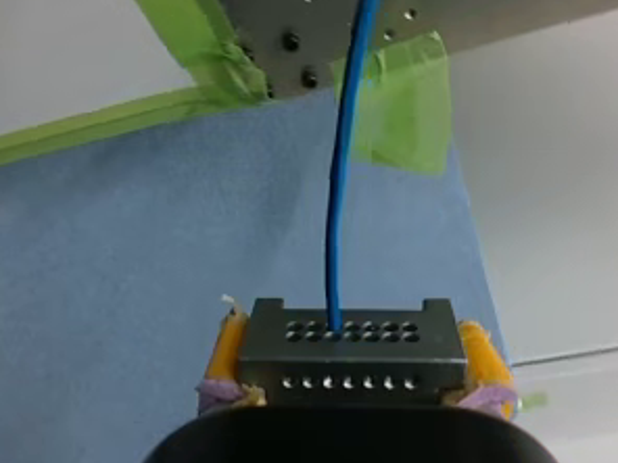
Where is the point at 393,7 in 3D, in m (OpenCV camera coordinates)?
(0.049, -0.130, 0.366)

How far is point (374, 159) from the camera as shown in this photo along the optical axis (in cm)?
42.8

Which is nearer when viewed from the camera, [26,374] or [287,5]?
[287,5]

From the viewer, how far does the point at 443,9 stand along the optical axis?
14.48 inches

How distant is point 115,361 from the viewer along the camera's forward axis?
647 mm

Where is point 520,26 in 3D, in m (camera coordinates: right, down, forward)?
(0.128, -0.124, 0.377)

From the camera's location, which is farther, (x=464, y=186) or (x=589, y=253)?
(x=589, y=253)

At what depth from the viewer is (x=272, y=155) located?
1.712 feet

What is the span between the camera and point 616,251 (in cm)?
62.3

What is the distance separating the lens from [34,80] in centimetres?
41.5

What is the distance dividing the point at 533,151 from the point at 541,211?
7.7cm

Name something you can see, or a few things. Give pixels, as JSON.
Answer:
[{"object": "cable", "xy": [339, 188]}, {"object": "connector", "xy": [353, 345]}]

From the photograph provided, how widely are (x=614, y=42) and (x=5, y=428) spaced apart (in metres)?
0.678

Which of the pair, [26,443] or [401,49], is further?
[26,443]

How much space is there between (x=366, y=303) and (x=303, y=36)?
1.118ft

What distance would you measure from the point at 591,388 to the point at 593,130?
1.230 feet

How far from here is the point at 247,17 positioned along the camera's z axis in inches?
14.64

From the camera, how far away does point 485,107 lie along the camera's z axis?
19.58 inches
